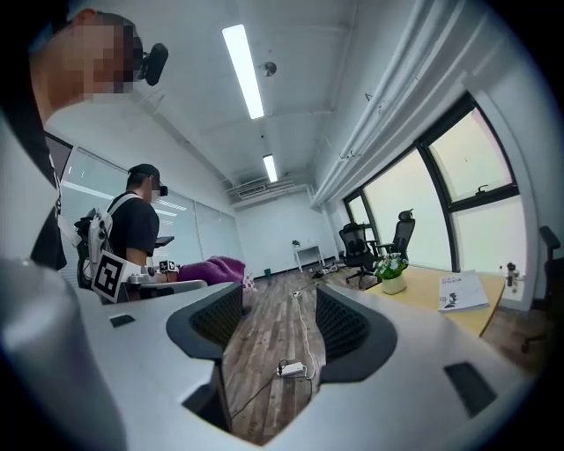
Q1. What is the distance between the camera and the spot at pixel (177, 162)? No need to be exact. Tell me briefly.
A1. Maybe 7 ft.

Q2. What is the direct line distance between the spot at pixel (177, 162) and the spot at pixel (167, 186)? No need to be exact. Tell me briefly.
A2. roughly 2 ft

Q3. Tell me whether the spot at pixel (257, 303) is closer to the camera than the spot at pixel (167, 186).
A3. nope

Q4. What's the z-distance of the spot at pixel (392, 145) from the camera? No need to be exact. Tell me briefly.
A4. About 4 ft from the camera.

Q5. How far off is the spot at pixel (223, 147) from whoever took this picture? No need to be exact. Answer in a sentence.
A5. I'd estimate 9 ft.

